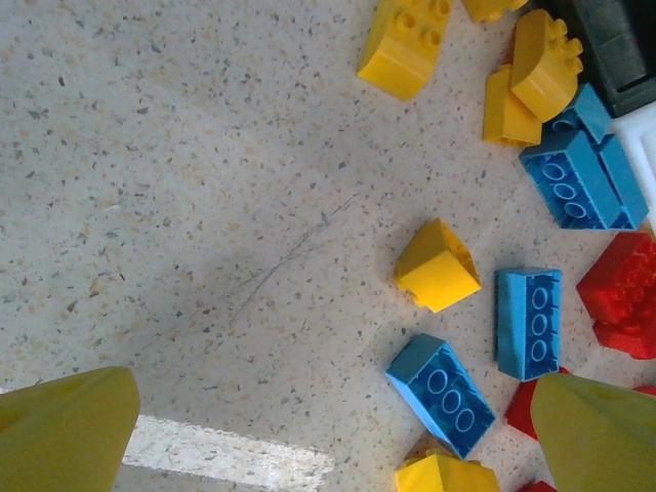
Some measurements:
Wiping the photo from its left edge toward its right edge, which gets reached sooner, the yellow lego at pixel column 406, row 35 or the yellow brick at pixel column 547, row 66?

The yellow lego

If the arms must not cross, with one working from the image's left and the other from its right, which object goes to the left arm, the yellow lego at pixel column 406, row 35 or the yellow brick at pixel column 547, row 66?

The yellow lego

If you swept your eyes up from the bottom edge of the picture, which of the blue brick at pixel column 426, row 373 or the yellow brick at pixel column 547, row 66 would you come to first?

The blue brick

